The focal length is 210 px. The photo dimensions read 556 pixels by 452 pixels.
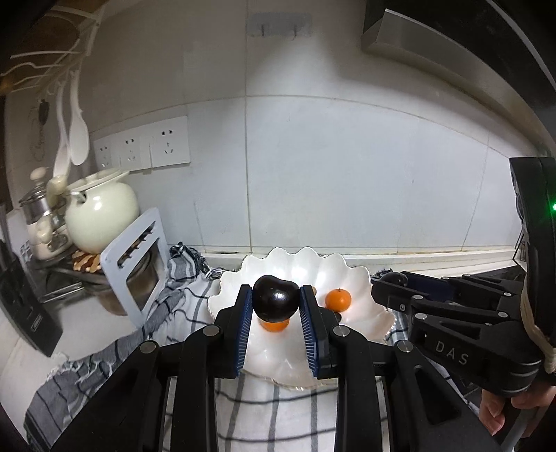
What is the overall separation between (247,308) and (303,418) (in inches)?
8.93

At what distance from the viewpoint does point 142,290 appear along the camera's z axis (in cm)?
34.6

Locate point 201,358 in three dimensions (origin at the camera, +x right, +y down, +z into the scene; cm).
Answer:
(-2.5, 4.1, 6.0)

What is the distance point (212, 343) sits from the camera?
7.0 cm

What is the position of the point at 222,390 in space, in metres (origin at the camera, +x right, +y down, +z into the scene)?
(-0.073, 0.213, 0.232)

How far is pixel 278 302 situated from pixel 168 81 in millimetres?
409

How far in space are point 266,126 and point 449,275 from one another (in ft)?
1.891

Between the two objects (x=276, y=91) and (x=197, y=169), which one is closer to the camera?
(x=276, y=91)

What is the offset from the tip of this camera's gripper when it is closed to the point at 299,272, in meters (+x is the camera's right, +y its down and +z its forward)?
(0.047, 0.036, 0.287)

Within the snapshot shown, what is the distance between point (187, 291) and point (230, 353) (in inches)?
13.96

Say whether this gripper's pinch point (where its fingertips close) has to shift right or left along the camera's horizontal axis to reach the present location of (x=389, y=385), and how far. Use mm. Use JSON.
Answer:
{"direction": "right", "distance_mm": 41}

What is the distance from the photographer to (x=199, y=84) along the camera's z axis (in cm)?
28.7

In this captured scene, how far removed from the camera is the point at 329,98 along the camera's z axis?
0.300 metres

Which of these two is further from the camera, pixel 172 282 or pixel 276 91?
pixel 172 282

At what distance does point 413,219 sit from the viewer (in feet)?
1.337

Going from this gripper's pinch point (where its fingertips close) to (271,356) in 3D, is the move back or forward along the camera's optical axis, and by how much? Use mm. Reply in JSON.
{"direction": "forward", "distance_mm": 148}

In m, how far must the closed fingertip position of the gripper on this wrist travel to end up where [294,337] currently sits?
0.223

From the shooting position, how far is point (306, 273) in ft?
1.367

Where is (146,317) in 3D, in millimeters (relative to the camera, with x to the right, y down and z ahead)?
(-226, 144, 307)

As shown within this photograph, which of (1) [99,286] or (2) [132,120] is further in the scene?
(2) [132,120]

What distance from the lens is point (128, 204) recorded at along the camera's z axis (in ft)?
1.012

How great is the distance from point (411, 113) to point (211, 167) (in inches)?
15.65

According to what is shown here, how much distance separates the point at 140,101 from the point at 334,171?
403 mm

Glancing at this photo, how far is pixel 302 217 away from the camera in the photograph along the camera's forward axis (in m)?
0.413

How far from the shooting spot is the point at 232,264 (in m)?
0.448
